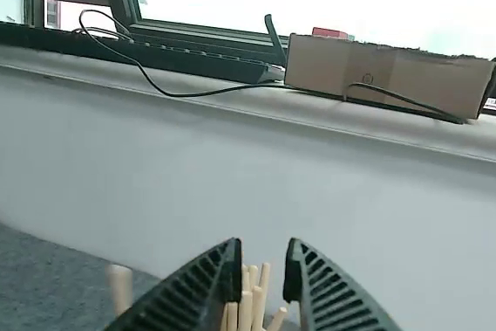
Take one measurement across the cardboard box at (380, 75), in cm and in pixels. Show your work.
Real size ~ 17.3 cm
Endpoints: (287, 63), (490, 90)
Size in the image = sqrt((490 - 287)**2 + (90 - 63)**2) = 205 px
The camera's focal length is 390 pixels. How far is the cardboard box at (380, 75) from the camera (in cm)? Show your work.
Depth = focal length * real size / size in the image = 390 * 17.3 / 205 = 32.9 cm
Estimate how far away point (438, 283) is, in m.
0.397
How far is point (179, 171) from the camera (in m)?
0.470
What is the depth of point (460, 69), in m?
0.319
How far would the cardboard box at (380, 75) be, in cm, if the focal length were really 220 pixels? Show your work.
Depth = focal length * real size / size in the image = 220 * 17.3 / 205 = 18.6 cm
